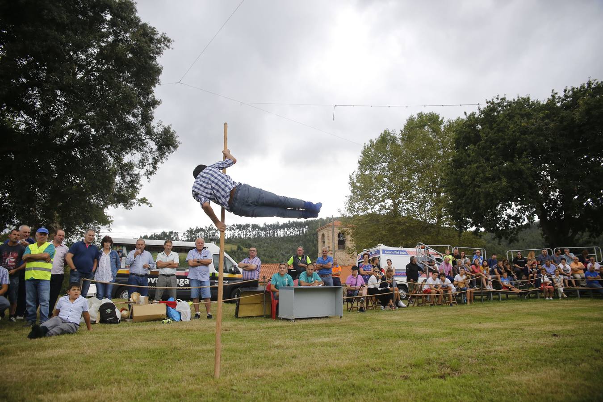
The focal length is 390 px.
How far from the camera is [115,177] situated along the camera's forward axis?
17688mm

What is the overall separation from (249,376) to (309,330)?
10.5ft

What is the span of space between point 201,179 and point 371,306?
9.45m

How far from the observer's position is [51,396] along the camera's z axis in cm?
319

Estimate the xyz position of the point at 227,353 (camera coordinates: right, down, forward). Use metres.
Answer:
(-0.94, 1.93, 4.91)

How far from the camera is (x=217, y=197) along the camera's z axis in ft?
15.2

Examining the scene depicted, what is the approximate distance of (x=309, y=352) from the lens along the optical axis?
4.84 m

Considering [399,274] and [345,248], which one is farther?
[345,248]

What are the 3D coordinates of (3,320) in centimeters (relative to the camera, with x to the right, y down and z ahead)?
(-602, 242, 779)

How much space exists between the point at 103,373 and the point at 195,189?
2.12m

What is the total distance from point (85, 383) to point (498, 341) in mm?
4978

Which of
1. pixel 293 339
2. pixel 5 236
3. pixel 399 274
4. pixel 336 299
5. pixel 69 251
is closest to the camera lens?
pixel 293 339

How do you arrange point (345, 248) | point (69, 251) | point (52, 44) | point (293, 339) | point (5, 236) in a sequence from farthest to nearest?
point (345, 248) → point (5, 236) → point (52, 44) → point (69, 251) → point (293, 339)

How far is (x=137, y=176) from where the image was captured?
18.4 m

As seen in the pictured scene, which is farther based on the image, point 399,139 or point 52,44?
point 399,139

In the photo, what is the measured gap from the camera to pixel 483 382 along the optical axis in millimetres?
3502

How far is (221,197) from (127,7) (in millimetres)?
15467

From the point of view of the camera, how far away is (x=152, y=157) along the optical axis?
18094 mm

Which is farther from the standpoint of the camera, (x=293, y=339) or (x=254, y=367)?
(x=293, y=339)

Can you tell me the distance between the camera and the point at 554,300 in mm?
12477

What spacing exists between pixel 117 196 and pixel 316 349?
17.7 meters

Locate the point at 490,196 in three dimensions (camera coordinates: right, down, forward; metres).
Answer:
(10.76, -0.24, 21.97)

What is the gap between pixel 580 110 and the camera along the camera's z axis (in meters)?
20.2
